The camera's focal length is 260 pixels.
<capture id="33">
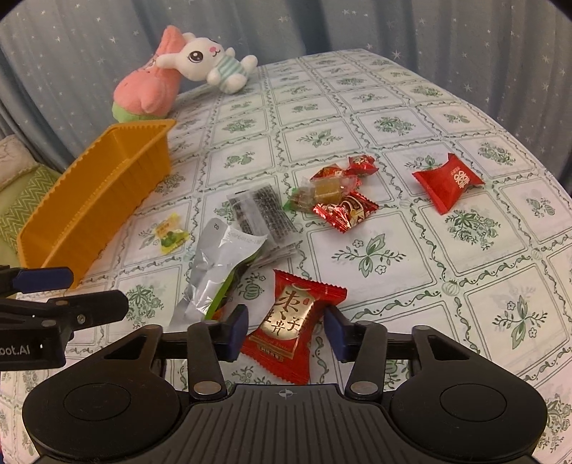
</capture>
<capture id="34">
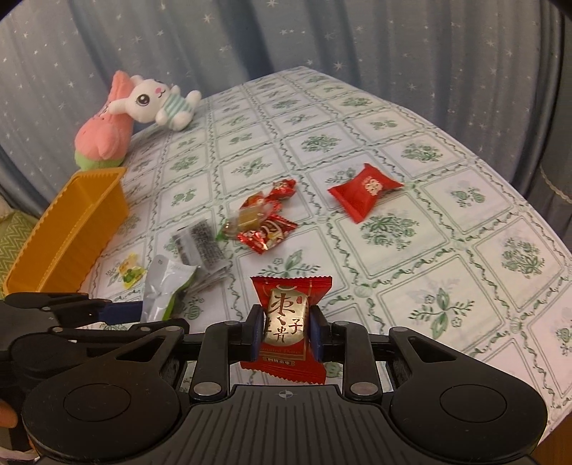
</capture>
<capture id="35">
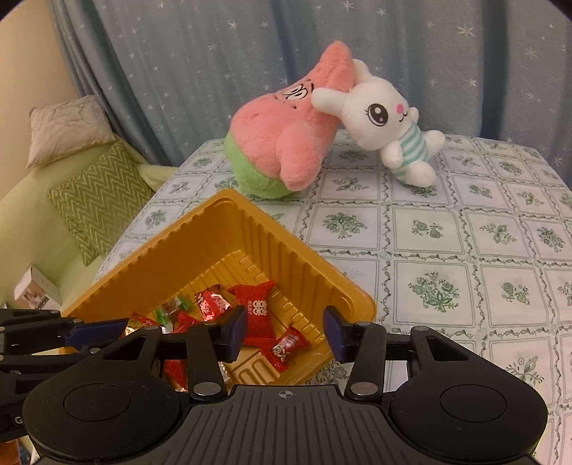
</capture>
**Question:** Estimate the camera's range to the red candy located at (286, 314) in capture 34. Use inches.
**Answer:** 5.2 inches

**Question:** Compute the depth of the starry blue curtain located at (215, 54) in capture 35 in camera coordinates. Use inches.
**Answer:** 23.6 inches

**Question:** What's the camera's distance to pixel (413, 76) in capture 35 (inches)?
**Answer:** 17.5 inches

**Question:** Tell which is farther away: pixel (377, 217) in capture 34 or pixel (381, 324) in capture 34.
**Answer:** pixel (377, 217) in capture 34

